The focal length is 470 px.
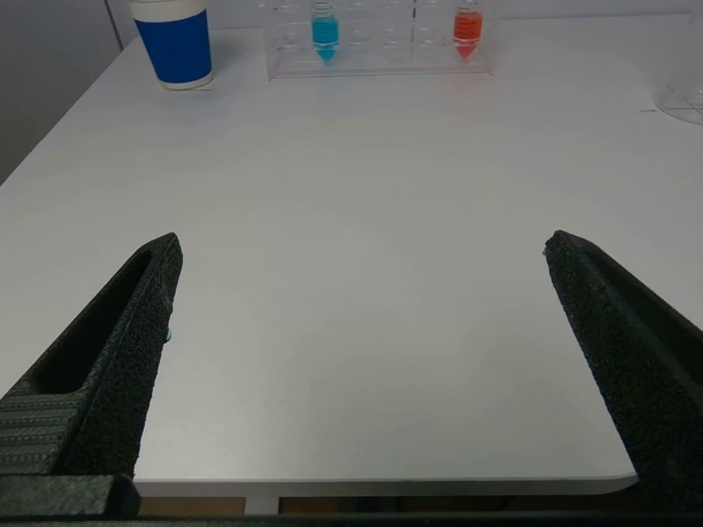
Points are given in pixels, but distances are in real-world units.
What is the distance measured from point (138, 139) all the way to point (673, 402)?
0.438 m

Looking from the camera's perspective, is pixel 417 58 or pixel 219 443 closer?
pixel 219 443

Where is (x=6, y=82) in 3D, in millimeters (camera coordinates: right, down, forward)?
(-553, -290, 722)

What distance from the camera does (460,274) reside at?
0.951 feet

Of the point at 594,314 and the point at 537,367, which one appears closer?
the point at 594,314

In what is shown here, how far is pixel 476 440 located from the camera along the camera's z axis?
217mm

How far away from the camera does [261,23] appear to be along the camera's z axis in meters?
0.626

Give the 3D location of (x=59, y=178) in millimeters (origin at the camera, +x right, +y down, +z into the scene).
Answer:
(-239, -70, 374)

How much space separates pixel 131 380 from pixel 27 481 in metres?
0.029

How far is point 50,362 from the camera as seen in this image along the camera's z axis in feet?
0.250

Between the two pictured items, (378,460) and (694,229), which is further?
(694,229)

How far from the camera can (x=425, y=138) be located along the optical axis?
15.90 inches

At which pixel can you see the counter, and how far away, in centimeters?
(342, 219), 32.8 centimeters

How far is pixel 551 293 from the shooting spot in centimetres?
27.9

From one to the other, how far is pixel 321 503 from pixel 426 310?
114 millimetres

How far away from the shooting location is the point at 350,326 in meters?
0.263

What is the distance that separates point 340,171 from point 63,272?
20.8 centimetres

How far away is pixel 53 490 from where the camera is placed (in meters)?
0.058
